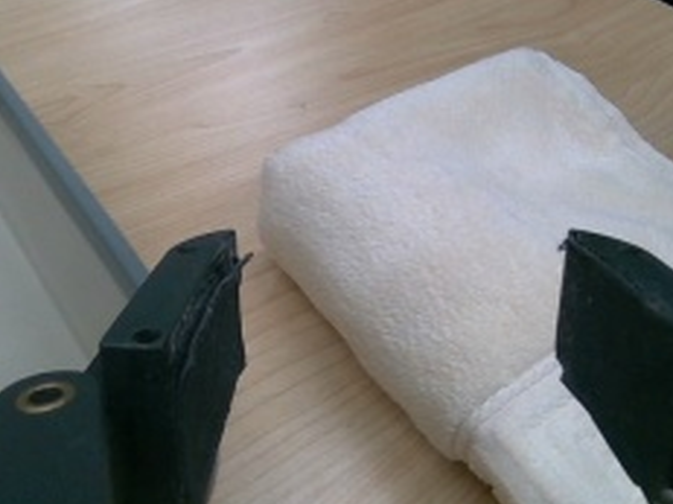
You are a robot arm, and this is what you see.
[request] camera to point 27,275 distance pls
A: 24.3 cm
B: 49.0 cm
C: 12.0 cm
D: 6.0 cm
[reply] A
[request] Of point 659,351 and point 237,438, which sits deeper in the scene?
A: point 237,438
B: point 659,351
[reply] A
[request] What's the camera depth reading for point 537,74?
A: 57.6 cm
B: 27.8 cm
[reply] B
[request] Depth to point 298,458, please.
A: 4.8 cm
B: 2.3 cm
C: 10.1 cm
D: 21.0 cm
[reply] D
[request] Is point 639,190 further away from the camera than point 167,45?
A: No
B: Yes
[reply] A
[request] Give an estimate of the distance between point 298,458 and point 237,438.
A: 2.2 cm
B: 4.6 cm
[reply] A
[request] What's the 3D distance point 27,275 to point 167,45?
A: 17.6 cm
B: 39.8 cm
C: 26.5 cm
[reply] A
